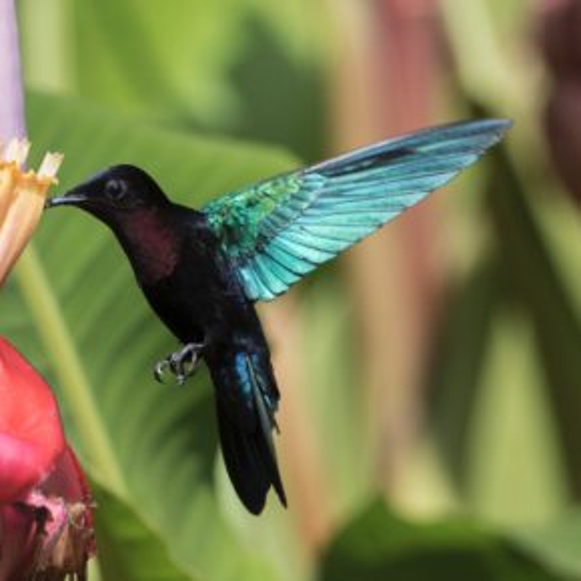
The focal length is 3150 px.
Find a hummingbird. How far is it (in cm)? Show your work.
Pixel: (263, 263)
Endpoints: (155, 367), (495, 119)
Size in the image = sqrt((495 - 155)**2 + (367 - 119)**2) = 421 px
Actual size ~ 10.5 cm
Distance from the camera = focal length * actual size / size in the image = 3150 * 10.5 / 421 = 78.6 cm
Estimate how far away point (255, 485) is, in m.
0.762
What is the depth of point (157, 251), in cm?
76.3
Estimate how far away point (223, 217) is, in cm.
81.9
